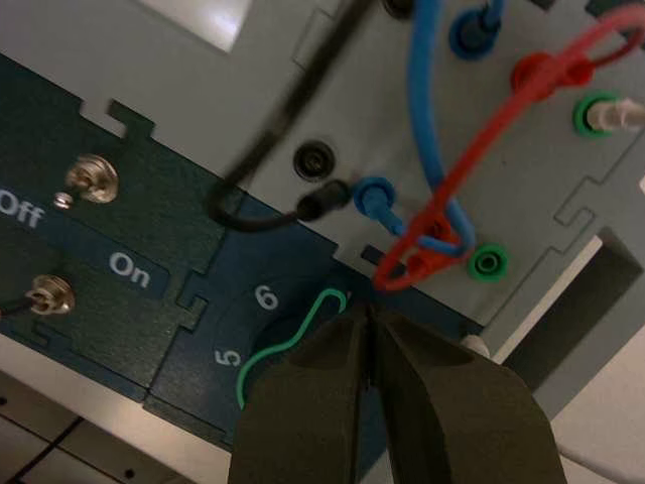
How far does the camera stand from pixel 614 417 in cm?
25.9

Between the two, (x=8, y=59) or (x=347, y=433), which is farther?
(x=8, y=59)

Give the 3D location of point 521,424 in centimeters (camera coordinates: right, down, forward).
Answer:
(3.3, 3.0, 6.9)

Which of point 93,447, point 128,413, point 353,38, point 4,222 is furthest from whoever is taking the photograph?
point 93,447

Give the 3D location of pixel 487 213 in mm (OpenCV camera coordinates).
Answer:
(55, -10, 140)

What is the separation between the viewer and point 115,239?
161 millimetres

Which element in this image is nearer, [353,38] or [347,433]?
[347,433]

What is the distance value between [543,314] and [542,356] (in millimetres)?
23

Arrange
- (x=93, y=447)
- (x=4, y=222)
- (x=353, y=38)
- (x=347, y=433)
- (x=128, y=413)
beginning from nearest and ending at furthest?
(x=347, y=433), (x=353, y=38), (x=4, y=222), (x=128, y=413), (x=93, y=447)

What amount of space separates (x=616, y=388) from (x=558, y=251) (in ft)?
0.57

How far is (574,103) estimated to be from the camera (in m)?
0.13

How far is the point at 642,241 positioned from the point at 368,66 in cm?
10.7

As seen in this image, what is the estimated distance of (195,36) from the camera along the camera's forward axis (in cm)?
13.5

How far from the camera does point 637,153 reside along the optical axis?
12.8 centimetres

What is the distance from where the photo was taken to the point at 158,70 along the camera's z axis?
0.14 metres

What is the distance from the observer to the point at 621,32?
4.69 inches

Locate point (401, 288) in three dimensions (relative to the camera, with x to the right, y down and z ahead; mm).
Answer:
(28, 17, 151)

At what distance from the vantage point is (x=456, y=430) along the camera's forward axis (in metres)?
0.07

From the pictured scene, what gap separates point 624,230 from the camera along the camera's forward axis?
13.6 cm

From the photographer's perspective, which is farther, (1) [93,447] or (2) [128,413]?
(1) [93,447]

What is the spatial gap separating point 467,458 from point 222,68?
126mm

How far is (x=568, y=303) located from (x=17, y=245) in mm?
213

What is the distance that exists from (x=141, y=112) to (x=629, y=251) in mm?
170
